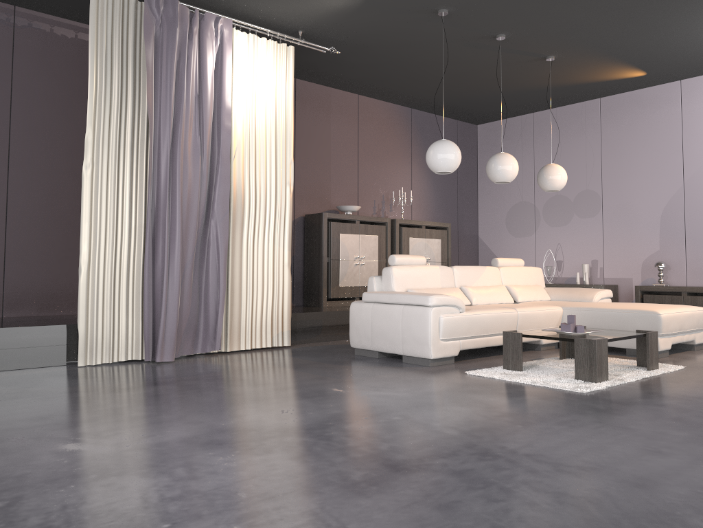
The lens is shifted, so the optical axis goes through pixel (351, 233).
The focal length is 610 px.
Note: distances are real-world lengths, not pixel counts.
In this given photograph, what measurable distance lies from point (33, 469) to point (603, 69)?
22.2ft

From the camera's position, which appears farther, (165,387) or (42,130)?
(42,130)

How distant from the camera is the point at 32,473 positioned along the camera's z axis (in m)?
2.11

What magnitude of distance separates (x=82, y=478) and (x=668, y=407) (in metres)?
2.81

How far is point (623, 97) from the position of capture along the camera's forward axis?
25.5 feet

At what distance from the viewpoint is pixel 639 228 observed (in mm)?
7548

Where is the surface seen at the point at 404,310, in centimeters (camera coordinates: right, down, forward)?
(41, 59, 470)

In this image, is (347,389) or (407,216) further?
(407,216)

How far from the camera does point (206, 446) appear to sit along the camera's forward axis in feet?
8.00

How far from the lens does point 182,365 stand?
453 centimetres

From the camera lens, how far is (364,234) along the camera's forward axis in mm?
7326

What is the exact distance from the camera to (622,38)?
19.6ft

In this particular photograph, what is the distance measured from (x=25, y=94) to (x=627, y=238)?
6.87 metres

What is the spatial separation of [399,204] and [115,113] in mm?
4427

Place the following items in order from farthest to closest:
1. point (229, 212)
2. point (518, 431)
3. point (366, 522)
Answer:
point (229, 212) > point (518, 431) > point (366, 522)

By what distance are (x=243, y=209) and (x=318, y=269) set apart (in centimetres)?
179

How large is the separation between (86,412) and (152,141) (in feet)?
7.72

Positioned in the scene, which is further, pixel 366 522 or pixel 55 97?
pixel 55 97

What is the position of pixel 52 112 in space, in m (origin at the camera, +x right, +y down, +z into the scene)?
(-2.69, -1.09, 5.47)

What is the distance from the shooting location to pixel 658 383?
387cm

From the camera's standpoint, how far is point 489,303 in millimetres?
5756

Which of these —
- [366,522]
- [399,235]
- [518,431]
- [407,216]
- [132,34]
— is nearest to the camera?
[366,522]

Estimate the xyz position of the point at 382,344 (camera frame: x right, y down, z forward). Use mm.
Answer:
(250, 885, 4859)
